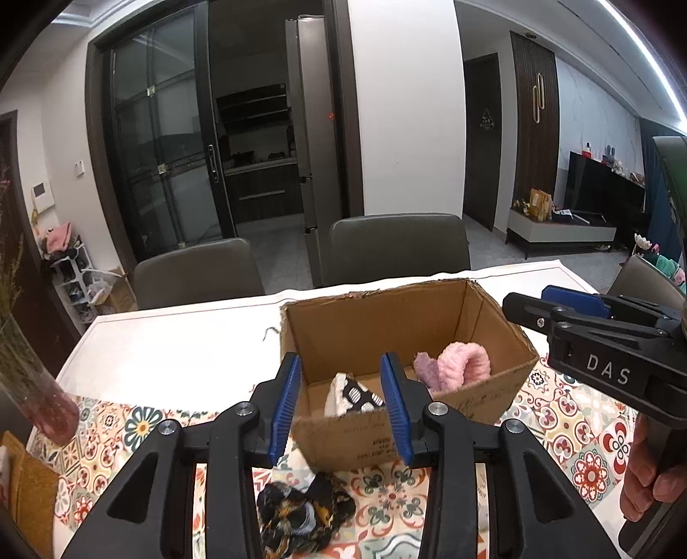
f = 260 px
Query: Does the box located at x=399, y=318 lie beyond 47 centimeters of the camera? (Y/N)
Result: N.
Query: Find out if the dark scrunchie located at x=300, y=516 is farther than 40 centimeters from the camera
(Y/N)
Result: N.
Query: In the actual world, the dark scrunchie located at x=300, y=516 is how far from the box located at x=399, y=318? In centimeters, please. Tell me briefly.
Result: 24.9 centimeters or so.
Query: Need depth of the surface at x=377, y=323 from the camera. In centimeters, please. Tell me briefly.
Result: Estimated at 31.8 centimeters.
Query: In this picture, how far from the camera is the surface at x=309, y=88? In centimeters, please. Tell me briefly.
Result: 111.7 centimeters from the camera.
